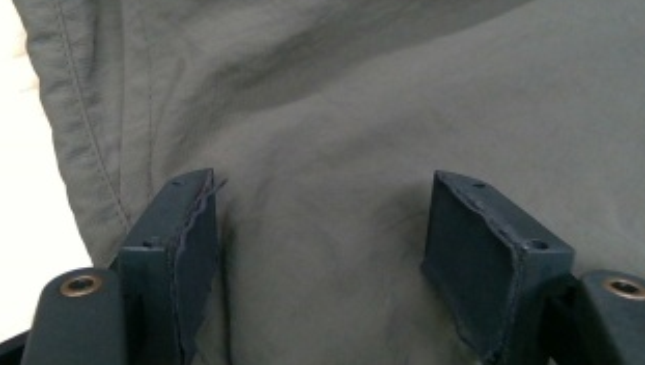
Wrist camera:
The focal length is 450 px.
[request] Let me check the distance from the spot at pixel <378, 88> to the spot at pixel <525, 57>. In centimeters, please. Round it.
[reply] About 5 centimeters.
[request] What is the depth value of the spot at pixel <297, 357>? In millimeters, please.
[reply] About 91 millimeters.
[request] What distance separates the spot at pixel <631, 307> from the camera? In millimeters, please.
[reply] About 64 millimeters.
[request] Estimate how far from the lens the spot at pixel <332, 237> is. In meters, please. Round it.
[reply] About 0.10 meters.
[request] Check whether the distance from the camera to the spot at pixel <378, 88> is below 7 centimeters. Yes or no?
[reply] No.
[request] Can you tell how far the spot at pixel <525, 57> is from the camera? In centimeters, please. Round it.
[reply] About 13 centimeters.
